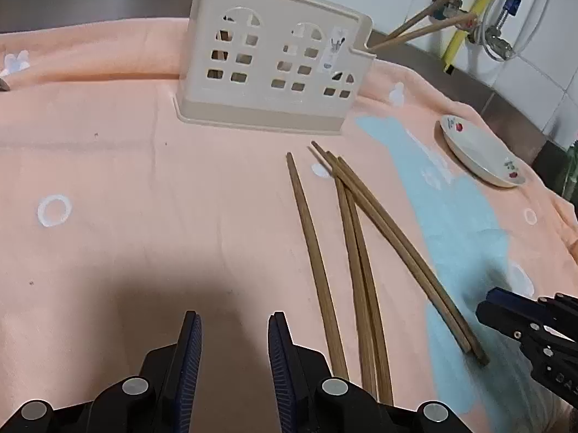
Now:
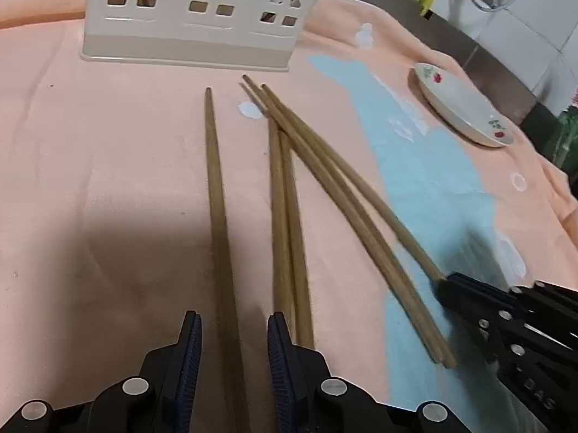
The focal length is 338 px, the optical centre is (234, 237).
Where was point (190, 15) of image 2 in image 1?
[272, 90]
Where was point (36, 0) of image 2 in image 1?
[127, 59]
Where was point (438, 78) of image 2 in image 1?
[460, 128]
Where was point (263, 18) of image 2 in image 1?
[325, 92]
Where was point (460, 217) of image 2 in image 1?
[480, 251]
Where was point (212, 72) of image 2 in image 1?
[287, 136]
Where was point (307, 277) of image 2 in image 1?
[377, 296]
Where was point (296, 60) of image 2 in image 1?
[347, 123]
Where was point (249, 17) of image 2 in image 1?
[315, 92]
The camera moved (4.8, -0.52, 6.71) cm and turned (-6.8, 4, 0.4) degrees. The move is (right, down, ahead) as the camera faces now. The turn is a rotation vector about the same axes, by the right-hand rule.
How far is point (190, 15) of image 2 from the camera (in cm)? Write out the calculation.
In image 1: (272, 90)
Lens distortion: too large to triangulate
Estimated depth ≈ 21.4 cm
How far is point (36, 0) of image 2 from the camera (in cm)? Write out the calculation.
In image 1: (127, 59)
Lens distortion: too large to triangulate
Estimated depth ≈ 22.3 cm
